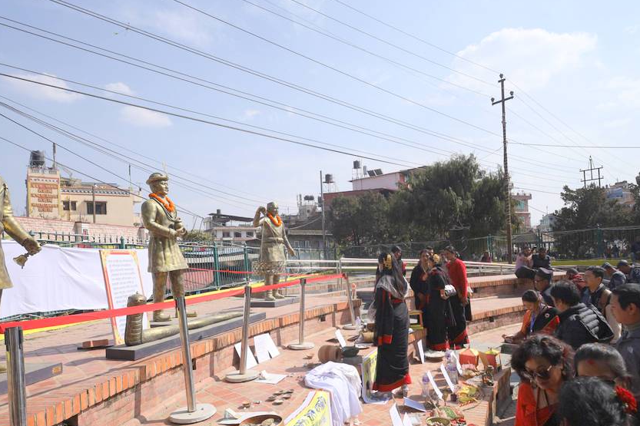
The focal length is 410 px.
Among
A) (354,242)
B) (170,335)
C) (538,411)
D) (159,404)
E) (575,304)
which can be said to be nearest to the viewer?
(538,411)

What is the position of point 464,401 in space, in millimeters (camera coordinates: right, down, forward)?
(1633, 2137, 4387)

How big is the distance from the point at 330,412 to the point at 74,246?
6.30 meters

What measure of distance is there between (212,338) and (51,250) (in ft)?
13.7

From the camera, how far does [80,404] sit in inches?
115

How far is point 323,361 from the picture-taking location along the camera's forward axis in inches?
205

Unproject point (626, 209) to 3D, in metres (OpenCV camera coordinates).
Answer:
(24.59, -0.20, 31.40)

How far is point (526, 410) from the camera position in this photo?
2147 mm

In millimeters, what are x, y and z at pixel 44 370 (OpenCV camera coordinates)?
(-2174, 1259, 3316)

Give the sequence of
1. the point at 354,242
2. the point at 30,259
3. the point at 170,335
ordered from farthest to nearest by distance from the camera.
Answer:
the point at 354,242 → the point at 30,259 → the point at 170,335

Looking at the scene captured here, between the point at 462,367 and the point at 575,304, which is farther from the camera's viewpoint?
the point at 462,367

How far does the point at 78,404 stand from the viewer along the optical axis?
9.55 feet

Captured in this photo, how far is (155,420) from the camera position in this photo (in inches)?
140

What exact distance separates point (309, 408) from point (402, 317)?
2037mm

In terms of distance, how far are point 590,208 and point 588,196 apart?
3.42 ft

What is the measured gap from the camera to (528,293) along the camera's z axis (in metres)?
3.98

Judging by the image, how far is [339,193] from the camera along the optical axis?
5111cm

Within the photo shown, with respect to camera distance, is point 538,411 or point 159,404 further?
point 159,404

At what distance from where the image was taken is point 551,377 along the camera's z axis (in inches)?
79.9

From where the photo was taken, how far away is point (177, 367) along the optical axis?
423 centimetres

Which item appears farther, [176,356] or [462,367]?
[462,367]

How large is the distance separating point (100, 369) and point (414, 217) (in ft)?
86.3

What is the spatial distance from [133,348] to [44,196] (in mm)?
40187
